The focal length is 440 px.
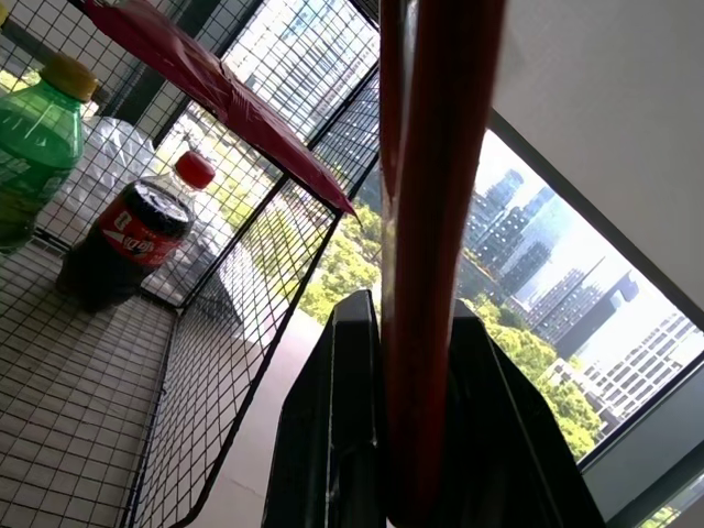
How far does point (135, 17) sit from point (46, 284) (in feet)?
0.848

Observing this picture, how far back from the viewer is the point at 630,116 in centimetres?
71.5

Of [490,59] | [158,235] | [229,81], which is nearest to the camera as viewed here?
[490,59]

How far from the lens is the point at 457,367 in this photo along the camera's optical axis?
6.8 centimetres

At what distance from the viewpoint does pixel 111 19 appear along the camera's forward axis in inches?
6.84

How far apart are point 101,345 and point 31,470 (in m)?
0.120

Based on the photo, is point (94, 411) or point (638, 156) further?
point (638, 156)

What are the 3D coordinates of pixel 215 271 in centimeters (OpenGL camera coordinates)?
(-13.6, -0.8, -45.6)

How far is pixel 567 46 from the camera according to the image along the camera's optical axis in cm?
67.1

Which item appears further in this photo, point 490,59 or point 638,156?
point 638,156

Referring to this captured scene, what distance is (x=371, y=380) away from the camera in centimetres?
6.7

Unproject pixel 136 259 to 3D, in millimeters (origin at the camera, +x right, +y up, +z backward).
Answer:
(-161, 3, -337)

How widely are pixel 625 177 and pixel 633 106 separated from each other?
0.411ft

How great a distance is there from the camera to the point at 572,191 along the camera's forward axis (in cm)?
80.9

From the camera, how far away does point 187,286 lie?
454 millimetres

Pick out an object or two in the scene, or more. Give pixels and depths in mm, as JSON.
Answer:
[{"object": "opener", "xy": [436, 219], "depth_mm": 50}]

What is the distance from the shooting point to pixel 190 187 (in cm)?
34.2

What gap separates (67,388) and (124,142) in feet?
1.003
